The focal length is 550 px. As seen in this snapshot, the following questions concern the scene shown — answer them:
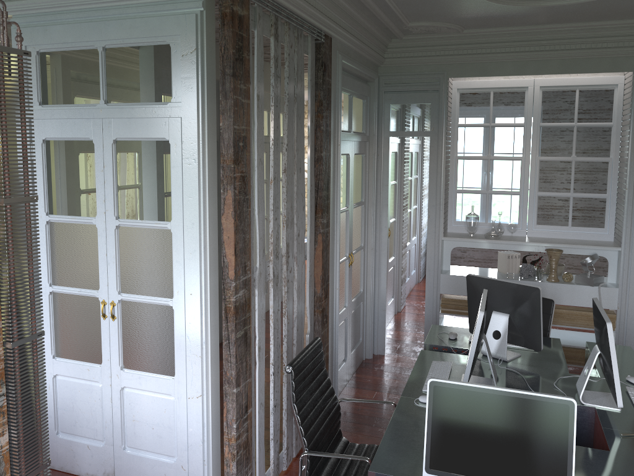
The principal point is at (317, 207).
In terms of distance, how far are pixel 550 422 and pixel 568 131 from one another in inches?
149

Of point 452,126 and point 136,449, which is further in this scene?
point 452,126

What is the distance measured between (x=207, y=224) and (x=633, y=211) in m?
3.60

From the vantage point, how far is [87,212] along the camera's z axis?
10.4 ft

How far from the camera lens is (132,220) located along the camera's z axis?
3.08m

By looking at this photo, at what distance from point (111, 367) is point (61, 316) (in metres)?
0.45

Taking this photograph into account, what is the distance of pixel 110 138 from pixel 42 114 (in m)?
0.49

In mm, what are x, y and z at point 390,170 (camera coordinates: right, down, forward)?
(837, -413, 6200)

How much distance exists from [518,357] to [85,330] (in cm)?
265

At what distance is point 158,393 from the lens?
124 inches

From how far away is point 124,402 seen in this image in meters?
3.23

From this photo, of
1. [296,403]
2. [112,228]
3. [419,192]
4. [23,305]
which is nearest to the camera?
[23,305]

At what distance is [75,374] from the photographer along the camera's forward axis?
10.9 feet

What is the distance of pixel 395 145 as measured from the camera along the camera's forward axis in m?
6.31

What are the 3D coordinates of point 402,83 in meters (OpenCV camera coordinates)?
(0.79, -1.15, 5.09)

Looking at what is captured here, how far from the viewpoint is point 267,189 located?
6.66 metres

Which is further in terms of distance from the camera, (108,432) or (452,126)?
(452,126)

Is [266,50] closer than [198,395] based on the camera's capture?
No

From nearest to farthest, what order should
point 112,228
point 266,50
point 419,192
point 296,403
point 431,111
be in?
1. point 296,403
2. point 112,228
3. point 431,111
4. point 266,50
5. point 419,192

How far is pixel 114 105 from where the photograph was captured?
3.03 m

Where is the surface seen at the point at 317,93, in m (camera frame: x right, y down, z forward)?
(0.01, -0.77, 3.68)

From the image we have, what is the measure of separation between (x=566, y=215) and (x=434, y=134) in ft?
4.69

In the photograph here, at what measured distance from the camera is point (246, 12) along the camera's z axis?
2.57 metres
